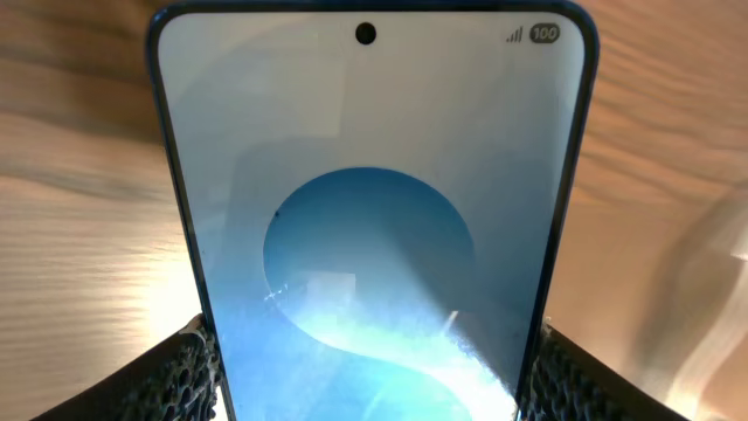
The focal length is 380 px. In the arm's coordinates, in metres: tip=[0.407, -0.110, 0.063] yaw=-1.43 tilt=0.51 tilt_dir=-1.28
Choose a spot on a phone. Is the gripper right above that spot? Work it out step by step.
Phone: at (372, 122)
Spot straight below the gripper: (373, 345)
Gap right in the image ≈ -0.004 m
Gap up in the image ≈ 0.057 m
Image right, in the arm's axes = (cos(yaw), sin(yaw)) = (cos(-1.43), sin(-1.43)) = (0.140, -0.990)
Image up, in the arm's axes = (-sin(yaw), cos(yaw)) = (0.990, 0.140)
Move = gap right × image right + gap up × image up = -0.004 × (0.140, -0.990) + 0.057 × (0.990, 0.140) = (0.056, 0.012) m
New position = tip + move = (0.407, -0.110) + (0.056, 0.012) = (0.463, -0.098) m
Distance to move = √(0.056² + 0.012²) = 0.057 m
Lined up (within 0.02 m)? 0.057 ≥ 0.02, so no
